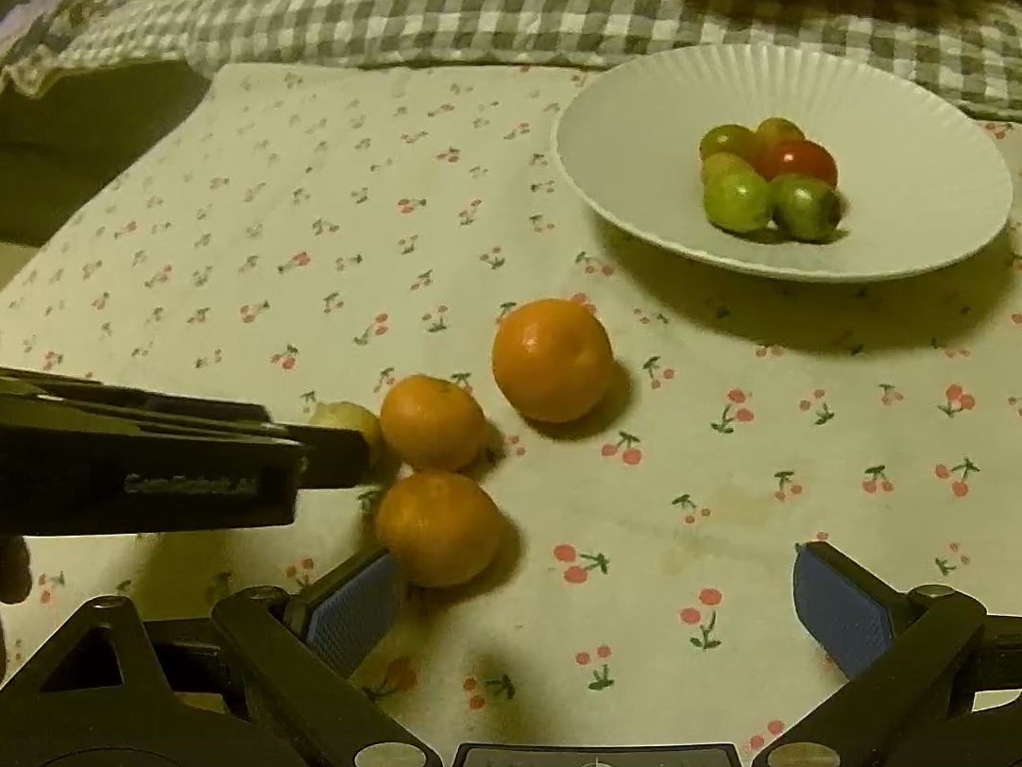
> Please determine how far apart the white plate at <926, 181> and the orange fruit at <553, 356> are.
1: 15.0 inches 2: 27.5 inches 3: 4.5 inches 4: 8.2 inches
4
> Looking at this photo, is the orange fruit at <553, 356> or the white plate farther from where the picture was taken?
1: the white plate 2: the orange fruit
1
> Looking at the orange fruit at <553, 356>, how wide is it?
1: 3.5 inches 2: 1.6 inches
2
